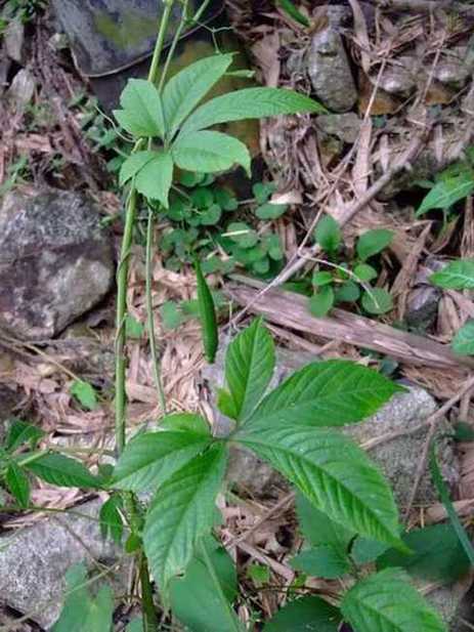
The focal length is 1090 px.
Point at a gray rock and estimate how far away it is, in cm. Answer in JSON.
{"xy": [331, 71], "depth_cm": 88.8}
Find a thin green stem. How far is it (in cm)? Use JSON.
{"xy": [152, 313], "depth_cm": 62.9}
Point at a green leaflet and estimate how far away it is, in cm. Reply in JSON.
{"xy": [330, 476], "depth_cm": 51.4}
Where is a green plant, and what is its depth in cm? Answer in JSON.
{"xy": [347, 275], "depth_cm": 82.6}
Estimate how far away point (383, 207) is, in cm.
87.2
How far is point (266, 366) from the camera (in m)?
0.563
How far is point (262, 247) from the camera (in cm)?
86.0
